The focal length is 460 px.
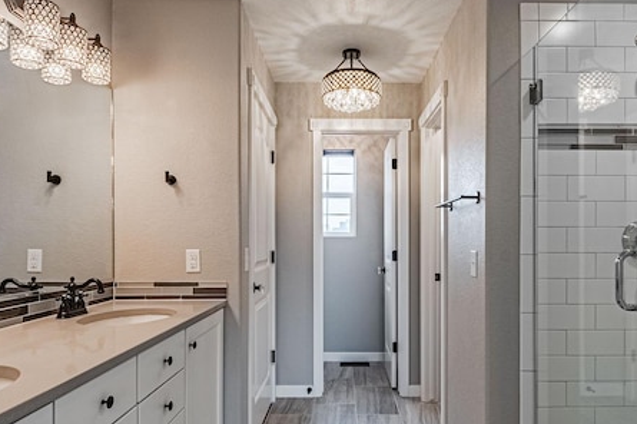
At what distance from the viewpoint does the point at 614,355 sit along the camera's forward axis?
5.58ft

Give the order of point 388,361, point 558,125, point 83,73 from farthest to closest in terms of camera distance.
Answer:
point 388,361 > point 83,73 > point 558,125

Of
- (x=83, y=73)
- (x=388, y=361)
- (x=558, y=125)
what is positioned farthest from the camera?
(x=388, y=361)

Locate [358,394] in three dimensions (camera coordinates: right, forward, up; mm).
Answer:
(328, 3672, -1482)

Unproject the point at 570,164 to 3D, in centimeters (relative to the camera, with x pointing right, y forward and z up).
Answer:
(104, 187, 20)

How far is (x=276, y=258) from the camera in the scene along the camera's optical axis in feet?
12.0

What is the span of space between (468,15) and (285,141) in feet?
5.70

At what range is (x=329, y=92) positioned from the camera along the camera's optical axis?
3.02 meters

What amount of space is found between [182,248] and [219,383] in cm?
72

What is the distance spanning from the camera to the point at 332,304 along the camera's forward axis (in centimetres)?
479

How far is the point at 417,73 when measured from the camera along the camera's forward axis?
3.52 meters

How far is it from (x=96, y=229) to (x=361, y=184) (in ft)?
9.75

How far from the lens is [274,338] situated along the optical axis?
11.5 ft

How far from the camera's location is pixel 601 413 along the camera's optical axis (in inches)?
67.7

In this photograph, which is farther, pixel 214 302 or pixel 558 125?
pixel 214 302

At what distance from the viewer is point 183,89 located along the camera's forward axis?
2.52m

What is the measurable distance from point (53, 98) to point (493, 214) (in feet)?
6.55

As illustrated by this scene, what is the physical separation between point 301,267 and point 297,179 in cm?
68

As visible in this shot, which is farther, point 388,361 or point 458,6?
point 388,361

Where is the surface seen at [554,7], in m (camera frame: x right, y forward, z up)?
(1.06, 2.07, 0.91)

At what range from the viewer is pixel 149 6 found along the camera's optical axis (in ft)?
8.38

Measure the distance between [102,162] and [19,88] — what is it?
23.3 inches
